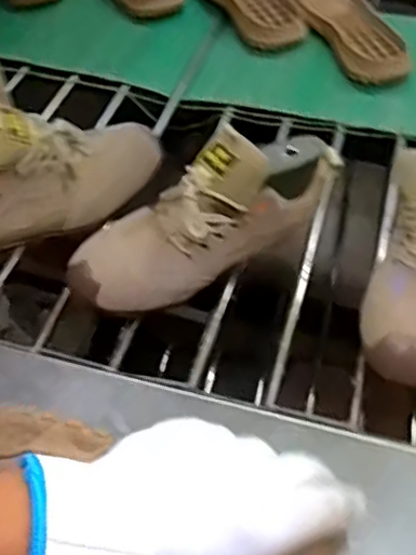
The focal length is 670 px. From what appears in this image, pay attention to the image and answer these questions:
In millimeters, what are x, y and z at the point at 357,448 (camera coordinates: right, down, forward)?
(111, 127, 504)

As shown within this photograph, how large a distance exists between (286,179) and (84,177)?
197 mm

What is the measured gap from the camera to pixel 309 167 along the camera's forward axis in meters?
0.630

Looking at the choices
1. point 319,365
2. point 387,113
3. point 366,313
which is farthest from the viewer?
point 319,365

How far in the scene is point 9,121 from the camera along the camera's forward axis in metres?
0.593

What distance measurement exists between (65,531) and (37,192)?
1.252 ft

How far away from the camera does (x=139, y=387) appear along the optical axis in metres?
0.544

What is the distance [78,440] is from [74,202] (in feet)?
1.037

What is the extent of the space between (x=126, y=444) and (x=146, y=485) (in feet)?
0.102

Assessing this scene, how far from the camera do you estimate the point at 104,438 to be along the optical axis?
396mm

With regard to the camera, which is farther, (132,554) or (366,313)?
(366,313)

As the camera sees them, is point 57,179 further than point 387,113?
No

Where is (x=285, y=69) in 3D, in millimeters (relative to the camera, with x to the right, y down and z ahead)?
(105, -282, 883)

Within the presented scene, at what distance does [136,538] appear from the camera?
0.330 m

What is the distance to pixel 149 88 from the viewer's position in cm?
86.8

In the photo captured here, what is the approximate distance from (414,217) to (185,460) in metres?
0.309

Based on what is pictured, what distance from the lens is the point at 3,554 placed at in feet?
1.014

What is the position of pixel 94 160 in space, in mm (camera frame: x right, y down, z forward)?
(-113, -118, 661)

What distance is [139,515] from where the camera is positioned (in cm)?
33.9

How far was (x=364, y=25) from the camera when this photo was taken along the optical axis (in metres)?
0.904

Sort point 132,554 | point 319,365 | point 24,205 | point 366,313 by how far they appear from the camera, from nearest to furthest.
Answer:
point 132,554
point 366,313
point 24,205
point 319,365

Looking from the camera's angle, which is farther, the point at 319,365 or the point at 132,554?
the point at 319,365

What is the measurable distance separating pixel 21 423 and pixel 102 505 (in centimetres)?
8.6
